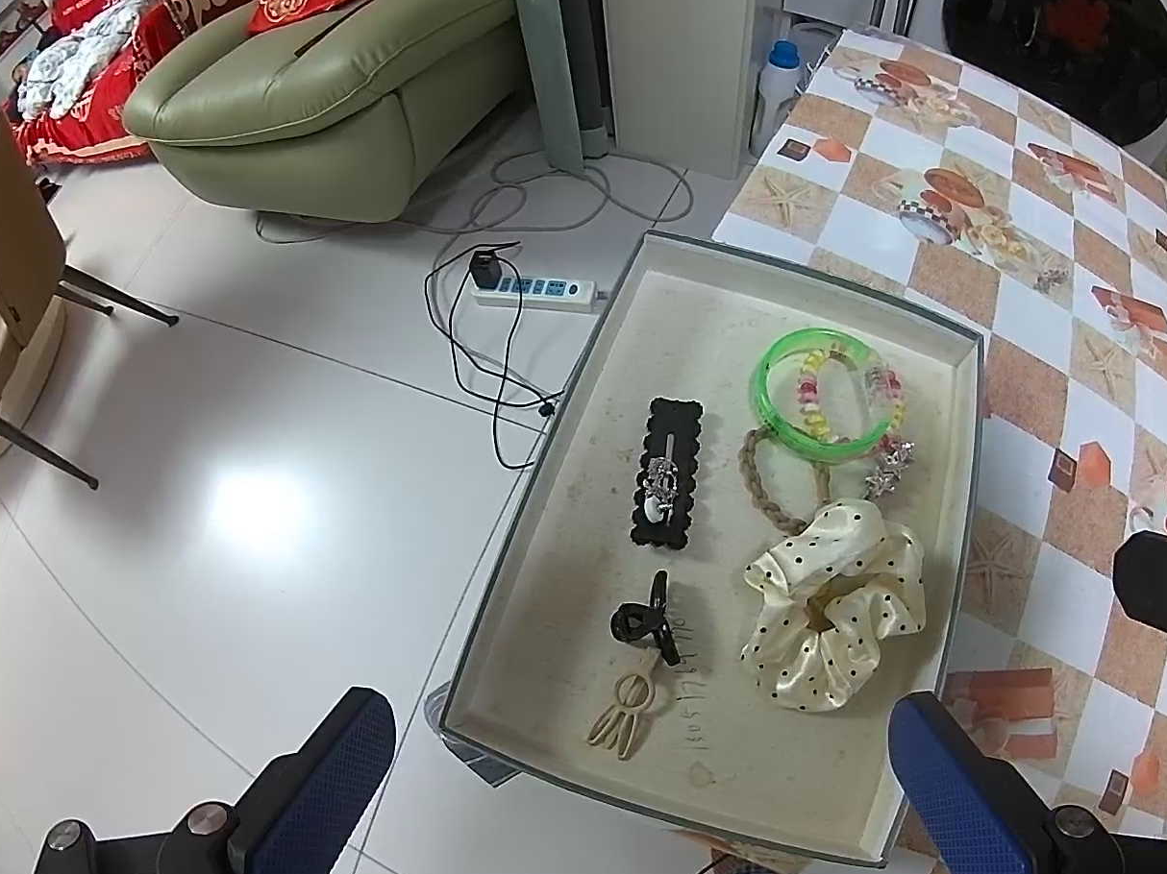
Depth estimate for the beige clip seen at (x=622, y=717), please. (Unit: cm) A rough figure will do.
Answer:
27 cm
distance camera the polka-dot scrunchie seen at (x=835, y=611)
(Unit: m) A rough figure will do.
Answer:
0.25 m
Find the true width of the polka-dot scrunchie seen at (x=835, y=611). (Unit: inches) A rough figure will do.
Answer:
4 in
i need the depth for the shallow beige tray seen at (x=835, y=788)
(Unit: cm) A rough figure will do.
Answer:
26 cm
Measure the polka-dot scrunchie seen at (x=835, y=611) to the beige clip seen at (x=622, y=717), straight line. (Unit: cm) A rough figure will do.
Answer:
11 cm
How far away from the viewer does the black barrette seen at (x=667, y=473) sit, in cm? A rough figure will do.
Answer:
29 cm
